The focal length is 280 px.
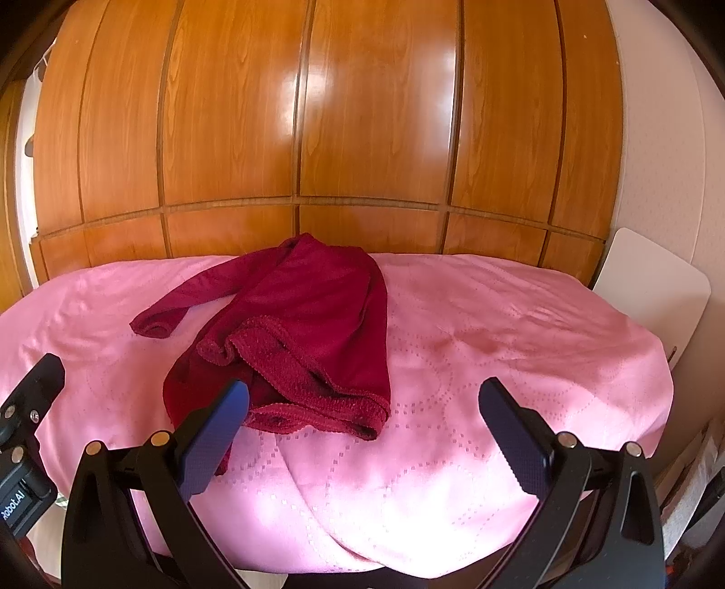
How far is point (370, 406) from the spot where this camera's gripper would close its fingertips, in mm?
132

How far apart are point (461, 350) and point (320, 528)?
287 millimetres

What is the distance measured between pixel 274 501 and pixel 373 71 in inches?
30.50

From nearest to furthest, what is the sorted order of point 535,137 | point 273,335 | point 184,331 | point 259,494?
point 259,494 → point 273,335 → point 184,331 → point 535,137

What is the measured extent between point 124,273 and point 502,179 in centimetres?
104.5

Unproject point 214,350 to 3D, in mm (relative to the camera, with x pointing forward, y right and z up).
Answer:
(276, -166, -56)

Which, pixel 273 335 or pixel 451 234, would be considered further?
pixel 451 234

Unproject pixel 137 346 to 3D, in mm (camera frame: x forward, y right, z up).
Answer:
(315, -342, -69)

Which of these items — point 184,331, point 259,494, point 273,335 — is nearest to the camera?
point 259,494

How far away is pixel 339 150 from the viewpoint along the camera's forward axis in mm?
590

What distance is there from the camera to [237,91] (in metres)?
0.466

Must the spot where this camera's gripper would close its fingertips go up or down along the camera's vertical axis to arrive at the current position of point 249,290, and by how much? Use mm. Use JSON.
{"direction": "up", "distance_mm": 52}

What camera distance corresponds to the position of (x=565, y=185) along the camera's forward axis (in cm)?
65.3

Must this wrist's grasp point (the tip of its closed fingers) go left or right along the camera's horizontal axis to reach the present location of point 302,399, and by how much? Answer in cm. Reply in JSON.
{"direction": "left", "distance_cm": 5.7}

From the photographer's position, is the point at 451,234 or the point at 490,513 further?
the point at 451,234

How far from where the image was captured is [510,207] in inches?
27.38

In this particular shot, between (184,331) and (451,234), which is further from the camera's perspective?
(451,234)

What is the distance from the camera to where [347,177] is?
0.628 meters

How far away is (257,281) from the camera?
0.403 metres

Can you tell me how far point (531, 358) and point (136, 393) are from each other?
0.544 metres

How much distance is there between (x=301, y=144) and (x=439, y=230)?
42.6cm

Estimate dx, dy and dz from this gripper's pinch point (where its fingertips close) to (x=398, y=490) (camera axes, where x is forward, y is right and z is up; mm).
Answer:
(73, 31, -131)

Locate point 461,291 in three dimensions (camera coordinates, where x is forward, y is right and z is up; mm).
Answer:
(541, 202, 19)

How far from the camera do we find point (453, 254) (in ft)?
2.505

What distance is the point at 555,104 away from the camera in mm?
512

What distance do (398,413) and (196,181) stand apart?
2.258ft

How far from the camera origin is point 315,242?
1.577ft
